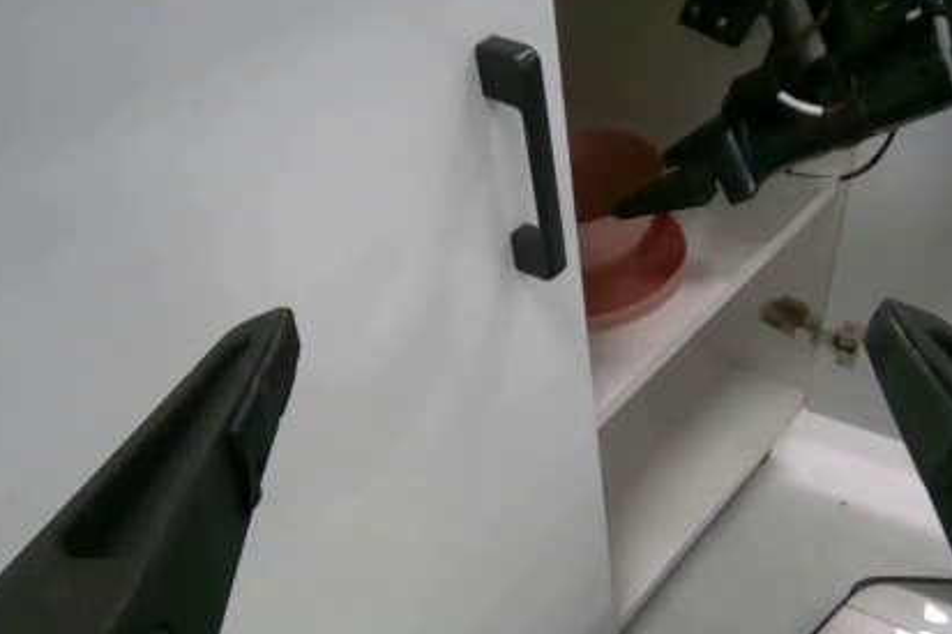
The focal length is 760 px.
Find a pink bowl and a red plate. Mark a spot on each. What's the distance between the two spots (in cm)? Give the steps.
Pink bowl: at (616, 160), depth ≈ 59.1 cm
Red plate: at (632, 284), depth ≈ 56.3 cm
Offset in the image plane ≈ 10.2 cm
Depth offset = 59.1 - 56.3 = 2.8 cm
Straight-line distance = sqrt(offset in the image plane^2 + depth offset^2) = sqrt(10.2^2 + 2.8^2) = 10.6 cm
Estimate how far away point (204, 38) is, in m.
0.190
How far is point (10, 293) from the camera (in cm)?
18.0
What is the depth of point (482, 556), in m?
0.413
